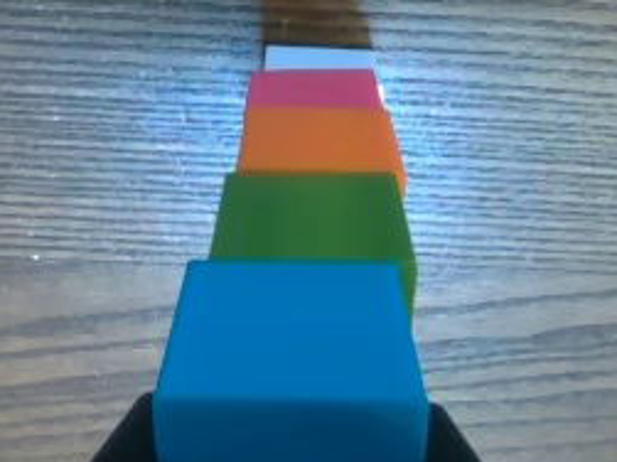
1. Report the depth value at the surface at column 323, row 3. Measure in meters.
As far as I can tell, the surface at column 323, row 3 is 0.184 m from the camera.
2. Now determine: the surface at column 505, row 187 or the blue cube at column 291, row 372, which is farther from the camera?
Of the surface at column 505, row 187 and the blue cube at column 291, row 372, the more distant from the viewpoint is the surface at column 505, row 187.
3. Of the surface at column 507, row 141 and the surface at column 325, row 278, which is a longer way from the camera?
In terms of distance to the camera, between the surface at column 507, row 141 and the surface at column 325, row 278 the larger belongs to the surface at column 507, row 141.
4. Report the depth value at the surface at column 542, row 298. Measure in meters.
Measured from the camera, the surface at column 542, row 298 is 0.224 m away.
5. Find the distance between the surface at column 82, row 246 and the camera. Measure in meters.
The surface at column 82, row 246 lies at roughly 0.214 m from the camera.
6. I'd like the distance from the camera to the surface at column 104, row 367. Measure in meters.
Looking through the camera, the surface at column 104, row 367 is about 0.234 m away.
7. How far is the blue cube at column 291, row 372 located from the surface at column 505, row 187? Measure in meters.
The Euclidean distance from the blue cube at column 291, row 372 to the surface at column 505, row 187 measures 0.138 m.
